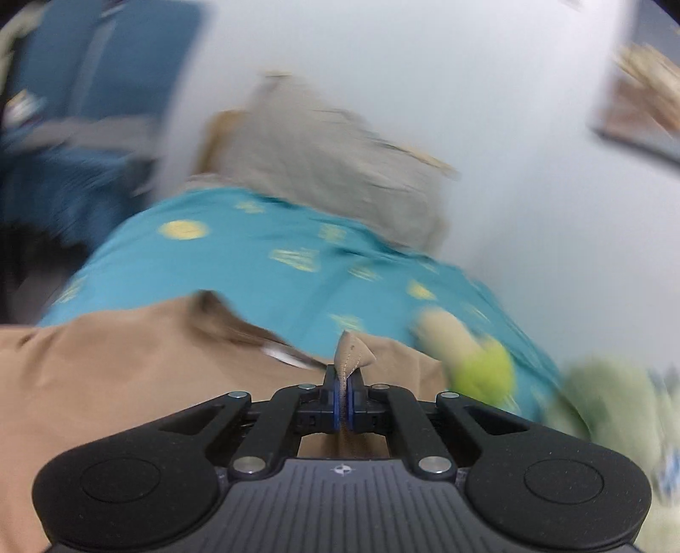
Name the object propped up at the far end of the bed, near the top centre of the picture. A grey pillow
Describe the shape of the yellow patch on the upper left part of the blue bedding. It is roughly oval.
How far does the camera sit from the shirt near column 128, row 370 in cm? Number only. 17.7
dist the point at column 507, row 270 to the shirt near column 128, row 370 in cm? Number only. 120.6
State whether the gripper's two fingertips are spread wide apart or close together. The fingertips are close together, pinching a bit of tan fabric.
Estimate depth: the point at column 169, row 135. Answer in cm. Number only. 81.9
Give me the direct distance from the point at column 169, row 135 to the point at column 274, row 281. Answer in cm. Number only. 81.4
